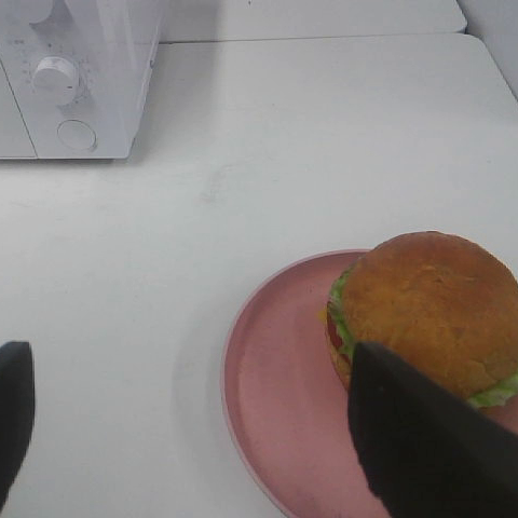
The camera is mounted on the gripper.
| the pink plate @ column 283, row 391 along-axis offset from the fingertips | 20.3 centimeters. |
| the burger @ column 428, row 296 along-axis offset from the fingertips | 15.9 centimeters. |
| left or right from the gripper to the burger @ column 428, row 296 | Right. |
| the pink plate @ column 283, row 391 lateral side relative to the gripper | Right. |
